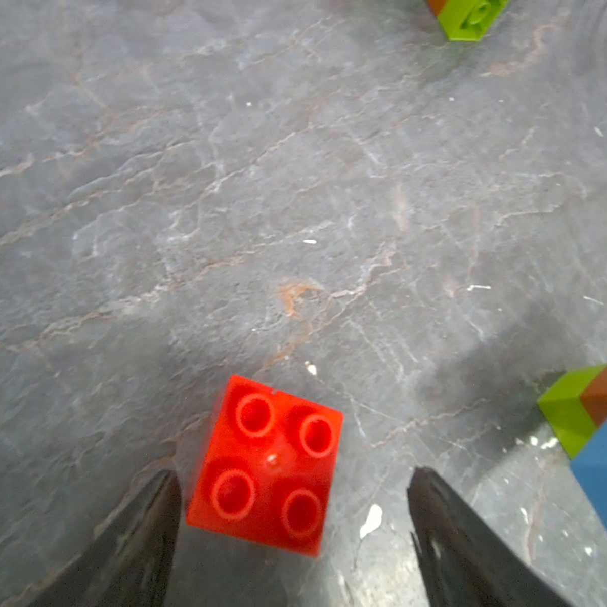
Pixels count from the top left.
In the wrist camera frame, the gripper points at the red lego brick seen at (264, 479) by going up.
